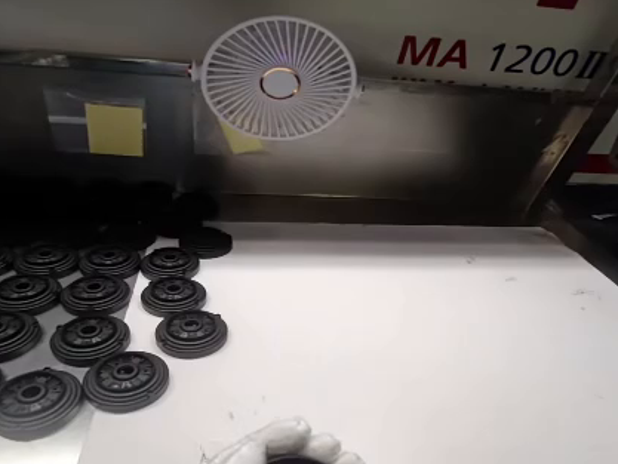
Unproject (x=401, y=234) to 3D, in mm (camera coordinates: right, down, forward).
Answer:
(122, 4, 634)

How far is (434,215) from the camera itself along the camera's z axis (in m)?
1.235

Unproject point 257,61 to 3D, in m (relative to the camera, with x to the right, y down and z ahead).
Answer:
(-0.050, -0.210, 0.430)

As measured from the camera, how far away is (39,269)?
0.465 meters

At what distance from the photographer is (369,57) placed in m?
0.645

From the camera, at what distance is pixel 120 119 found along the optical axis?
1.917ft

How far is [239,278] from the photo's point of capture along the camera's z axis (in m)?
0.505

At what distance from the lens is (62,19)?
2.132ft

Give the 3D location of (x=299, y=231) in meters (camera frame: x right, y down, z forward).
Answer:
(-0.015, -0.002, 0.616)

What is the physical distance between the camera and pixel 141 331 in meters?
0.419

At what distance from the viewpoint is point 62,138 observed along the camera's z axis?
594 millimetres

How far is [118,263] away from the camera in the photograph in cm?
49.0
